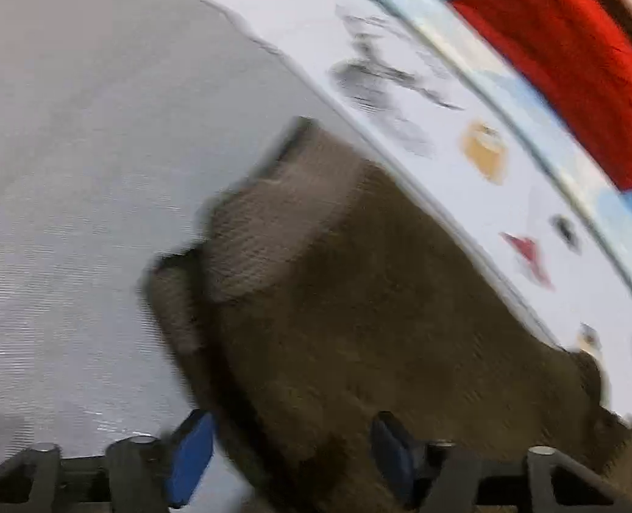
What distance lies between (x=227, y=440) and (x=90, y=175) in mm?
160

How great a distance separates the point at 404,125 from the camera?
44.2 centimetres

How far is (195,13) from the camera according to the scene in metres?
0.356

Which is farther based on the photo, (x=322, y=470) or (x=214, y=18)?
(x=214, y=18)

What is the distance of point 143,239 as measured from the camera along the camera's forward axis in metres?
0.229

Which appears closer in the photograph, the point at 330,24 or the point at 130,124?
the point at 130,124

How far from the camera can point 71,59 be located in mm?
261

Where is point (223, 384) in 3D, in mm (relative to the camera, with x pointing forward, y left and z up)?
(192, 41, -56)

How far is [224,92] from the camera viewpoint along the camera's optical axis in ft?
1.057

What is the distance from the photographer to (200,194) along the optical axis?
264 millimetres

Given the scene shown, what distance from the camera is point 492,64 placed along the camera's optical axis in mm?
746

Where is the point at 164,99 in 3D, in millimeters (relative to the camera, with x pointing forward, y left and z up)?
(287, 101, 110)

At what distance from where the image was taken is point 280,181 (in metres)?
0.220

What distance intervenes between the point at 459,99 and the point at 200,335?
509 mm

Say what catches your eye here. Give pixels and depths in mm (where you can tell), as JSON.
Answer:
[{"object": "ribbed cuff", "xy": [259, 245], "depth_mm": 197}, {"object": "brown pants", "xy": [369, 318]}]

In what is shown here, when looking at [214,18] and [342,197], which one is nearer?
[342,197]

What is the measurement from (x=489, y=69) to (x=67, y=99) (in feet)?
2.313

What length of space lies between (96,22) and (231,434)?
0.313 meters
